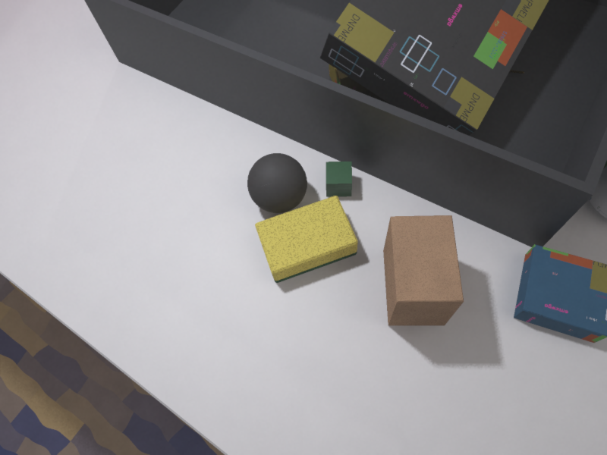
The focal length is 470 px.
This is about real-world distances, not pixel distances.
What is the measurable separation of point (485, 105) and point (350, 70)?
15.5 centimetres

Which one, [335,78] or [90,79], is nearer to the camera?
[335,78]

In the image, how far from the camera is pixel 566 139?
55.9 cm

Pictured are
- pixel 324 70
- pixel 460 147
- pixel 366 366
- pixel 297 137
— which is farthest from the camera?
pixel 324 70

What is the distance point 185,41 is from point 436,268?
0.372 meters

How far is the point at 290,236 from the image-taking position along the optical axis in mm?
497

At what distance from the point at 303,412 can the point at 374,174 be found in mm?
274

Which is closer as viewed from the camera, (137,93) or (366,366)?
(366,366)

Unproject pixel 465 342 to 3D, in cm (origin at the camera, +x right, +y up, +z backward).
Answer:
(16.1, -11.4, -46.9)

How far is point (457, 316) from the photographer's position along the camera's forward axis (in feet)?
1.576

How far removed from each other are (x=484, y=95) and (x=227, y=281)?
1.146 feet

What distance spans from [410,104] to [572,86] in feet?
0.744

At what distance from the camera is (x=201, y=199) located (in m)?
0.562

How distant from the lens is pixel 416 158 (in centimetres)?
48.6

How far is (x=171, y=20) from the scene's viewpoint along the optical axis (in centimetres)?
52.6

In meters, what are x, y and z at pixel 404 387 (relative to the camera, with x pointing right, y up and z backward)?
(0.097, -0.154, -0.454)

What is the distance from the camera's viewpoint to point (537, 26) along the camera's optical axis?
2.098 ft

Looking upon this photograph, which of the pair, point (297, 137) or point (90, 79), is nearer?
point (297, 137)

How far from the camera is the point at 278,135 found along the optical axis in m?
0.595

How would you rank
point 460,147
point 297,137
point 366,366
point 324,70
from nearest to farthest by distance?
point 460,147 → point 366,366 → point 297,137 → point 324,70

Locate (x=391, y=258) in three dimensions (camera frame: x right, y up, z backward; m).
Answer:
(0.082, -0.029, -0.437)

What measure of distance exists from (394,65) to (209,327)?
1.124 feet

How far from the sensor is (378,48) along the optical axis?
1.671 feet
